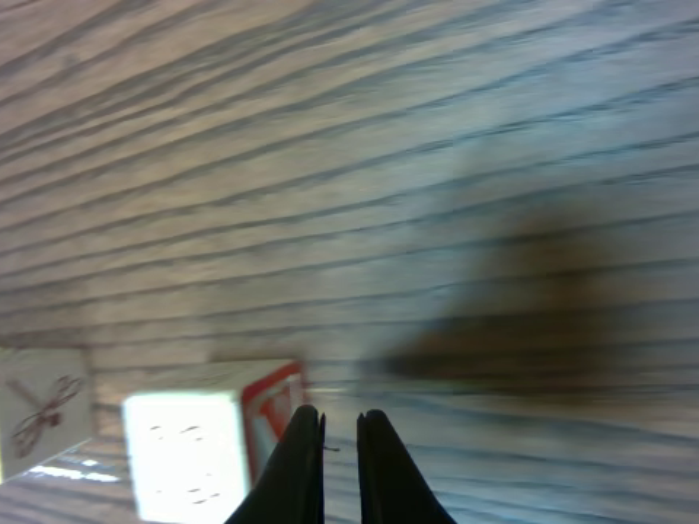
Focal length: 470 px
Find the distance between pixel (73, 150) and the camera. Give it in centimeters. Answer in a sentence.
Pixel (73, 150) has a depth from the camera of 14.7 cm.
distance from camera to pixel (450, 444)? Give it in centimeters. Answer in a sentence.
Measured from the camera, pixel (450, 444) is 11.4 cm away.
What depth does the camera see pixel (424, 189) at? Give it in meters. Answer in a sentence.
Looking through the camera, pixel (424, 189) is about 0.112 m away.
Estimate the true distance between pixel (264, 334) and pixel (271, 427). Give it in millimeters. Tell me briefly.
Straight-line distance, pixel (264, 334) to pixel (271, 427): 28 mm.
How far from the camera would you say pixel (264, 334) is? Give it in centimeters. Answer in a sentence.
Pixel (264, 334) has a depth from the camera of 12.9 cm.
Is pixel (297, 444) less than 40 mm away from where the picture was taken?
no
